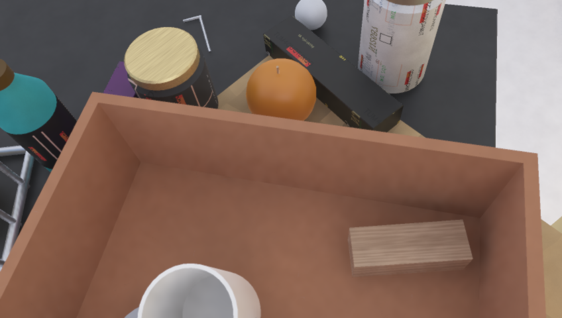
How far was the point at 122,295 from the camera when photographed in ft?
1.512

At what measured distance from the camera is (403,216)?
0.478 metres

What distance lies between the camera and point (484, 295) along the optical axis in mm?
416

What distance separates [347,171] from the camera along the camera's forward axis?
0.446 m

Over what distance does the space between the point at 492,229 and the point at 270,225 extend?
216mm

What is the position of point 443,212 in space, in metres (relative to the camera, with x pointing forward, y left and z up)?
(0.476, -0.168, -0.056)

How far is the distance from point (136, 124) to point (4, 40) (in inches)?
13.92

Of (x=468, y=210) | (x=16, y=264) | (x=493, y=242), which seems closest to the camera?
(x=16, y=264)

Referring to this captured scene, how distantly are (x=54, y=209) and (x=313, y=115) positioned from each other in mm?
298

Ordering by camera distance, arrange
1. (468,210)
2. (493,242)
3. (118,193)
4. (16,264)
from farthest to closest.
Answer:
(118,193) > (468,210) > (493,242) > (16,264)

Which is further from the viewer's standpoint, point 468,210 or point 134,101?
point 468,210

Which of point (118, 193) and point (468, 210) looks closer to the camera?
point (468, 210)

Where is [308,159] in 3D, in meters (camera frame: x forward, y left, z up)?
(0.443, -0.026, -0.001)

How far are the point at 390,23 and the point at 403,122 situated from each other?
0.126 m

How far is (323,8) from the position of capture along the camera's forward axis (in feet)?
1.942

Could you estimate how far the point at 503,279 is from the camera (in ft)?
1.227

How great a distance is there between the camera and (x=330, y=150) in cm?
41.7

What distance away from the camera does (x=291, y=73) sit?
1.620 feet

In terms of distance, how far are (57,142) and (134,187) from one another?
92 millimetres

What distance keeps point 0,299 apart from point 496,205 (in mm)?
423

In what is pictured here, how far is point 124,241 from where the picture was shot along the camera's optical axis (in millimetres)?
489

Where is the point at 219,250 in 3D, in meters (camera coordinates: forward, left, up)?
(0.476, 0.064, -0.095)

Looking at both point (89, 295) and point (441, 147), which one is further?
point (89, 295)
